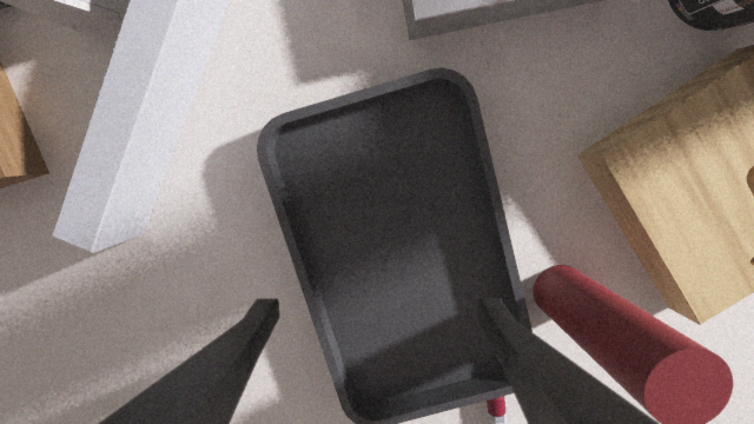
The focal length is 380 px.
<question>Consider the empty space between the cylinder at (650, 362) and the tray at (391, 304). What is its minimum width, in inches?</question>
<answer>About 0.4 inches.</answer>
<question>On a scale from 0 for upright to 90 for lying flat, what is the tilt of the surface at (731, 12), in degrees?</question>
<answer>About 4°.</answer>
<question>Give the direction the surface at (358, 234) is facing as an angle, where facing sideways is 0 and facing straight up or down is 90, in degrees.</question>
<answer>About 90°.</answer>
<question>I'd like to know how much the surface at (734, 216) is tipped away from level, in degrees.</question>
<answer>About 0°.</answer>
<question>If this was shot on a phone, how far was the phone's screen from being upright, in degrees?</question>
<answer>About 80°.</answer>
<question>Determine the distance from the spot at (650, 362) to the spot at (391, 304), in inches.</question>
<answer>About 4.7 inches.</answer>
